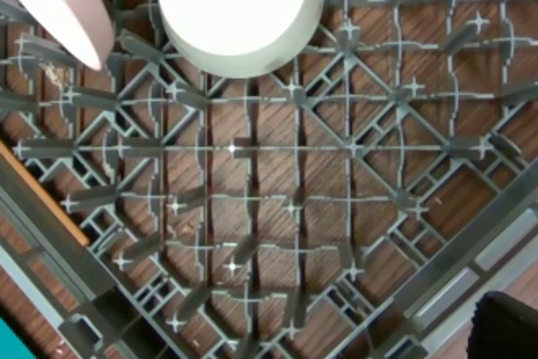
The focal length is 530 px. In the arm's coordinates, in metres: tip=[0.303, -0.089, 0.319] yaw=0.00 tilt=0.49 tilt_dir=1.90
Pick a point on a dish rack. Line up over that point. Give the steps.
Dish rack: pixel (307, 203)
Going straight down, the gripper lands at: (289, 183)
Gap right in the image ≈ 0.014 m
Gap up in the image ≈ -0.015 m
Image right, in the arm's axes = (cos(yaw), sin(yaw)) = (cos(0.00), sin(0.00)) = (1.000, 0.000)
Image up, in the arm's axes = (-sin(yaw), cos(yaw)) = (0.000, 1.000)
Move = gap right × image right + gap up × image up = 0.014 × (1.000, 0.000) + (-0.015) × (0.000, 1.000) = (0.014, -0.015) m
Target = tip + move = (0.303, -0.089) + (0.014, -0.015) = (0.317, -0.104) m
Length of the move = √(0.014² + (-0.015)²) = 0.021 m
Lined up before the move (within 0.02 m)? 0.021 ≥ 0.02, so no
